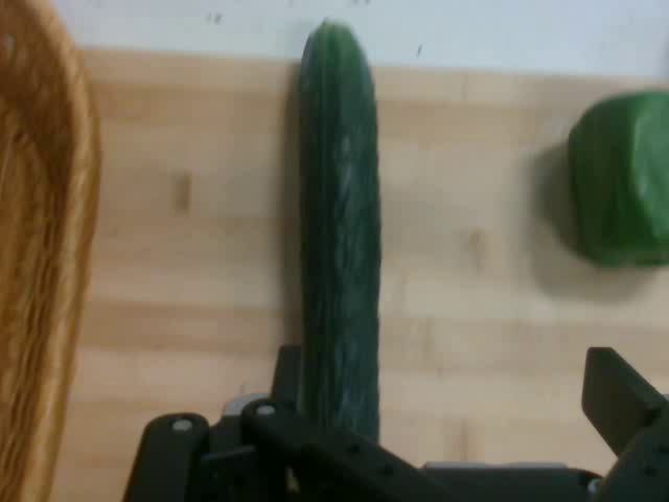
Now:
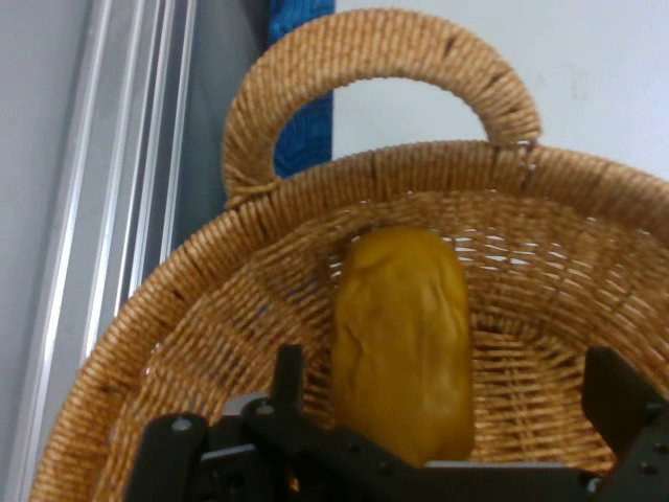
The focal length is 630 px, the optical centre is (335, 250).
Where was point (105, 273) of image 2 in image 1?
out of view
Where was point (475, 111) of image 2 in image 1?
out of view
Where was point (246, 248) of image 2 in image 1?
out of view
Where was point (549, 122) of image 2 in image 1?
out of view
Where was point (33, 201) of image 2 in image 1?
out of view
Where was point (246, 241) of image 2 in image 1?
out of view
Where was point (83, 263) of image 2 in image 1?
out of view
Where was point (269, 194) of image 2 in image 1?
out of view
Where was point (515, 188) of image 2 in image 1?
out of view
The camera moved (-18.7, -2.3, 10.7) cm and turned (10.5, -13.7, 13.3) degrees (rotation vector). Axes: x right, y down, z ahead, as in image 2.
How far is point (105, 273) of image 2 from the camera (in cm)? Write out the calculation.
Same point in image 1: out of view, so can't triangulate
Depth ≈ 38.8 cm
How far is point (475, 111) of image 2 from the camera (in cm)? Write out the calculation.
Same point in image 1: out of view, so can't triangulate
Depth ≈ 19.4 cm
